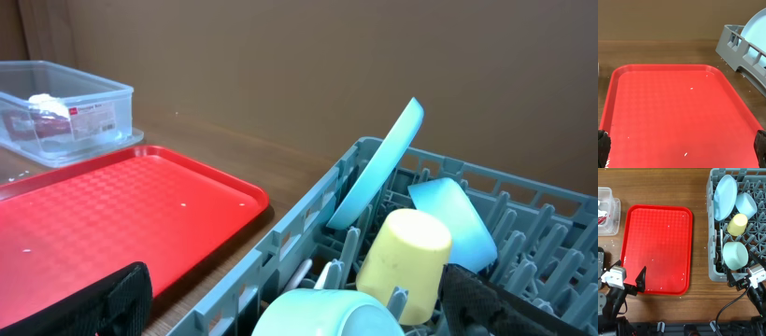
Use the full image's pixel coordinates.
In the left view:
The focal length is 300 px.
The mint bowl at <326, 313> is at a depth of 0.162 meters.
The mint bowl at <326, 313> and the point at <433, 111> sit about 0.491 meters from each other.
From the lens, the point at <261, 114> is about 0.704 meters away.
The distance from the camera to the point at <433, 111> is 0.553 meters.
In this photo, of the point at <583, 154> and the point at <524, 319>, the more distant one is the point at <583, 154>.
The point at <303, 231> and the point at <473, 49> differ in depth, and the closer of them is the point at <303, 231>.
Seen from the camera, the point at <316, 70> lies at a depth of 0.615 meters.
